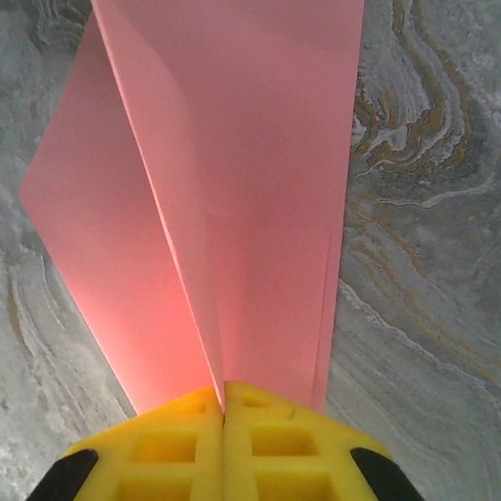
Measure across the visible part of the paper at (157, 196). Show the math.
Physical size: about 9.9 cm
Edges: (25, 184), (342, 214)
Size in pixels = sqrt((342 - 25)^2 + (214 - 184)^2) = 318 px
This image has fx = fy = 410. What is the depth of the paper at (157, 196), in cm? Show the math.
Depth = focal length * physical size / size in pixels = 410 * 9.9 / 318 = 12.8 cm
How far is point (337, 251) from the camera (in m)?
0.108
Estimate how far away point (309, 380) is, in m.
0.097
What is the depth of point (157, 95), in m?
0.137
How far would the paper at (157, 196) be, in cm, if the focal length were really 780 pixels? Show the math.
Depth = focal length * physical size / size in pixels = 780 * 9.9 / 318 = 24.3 cm
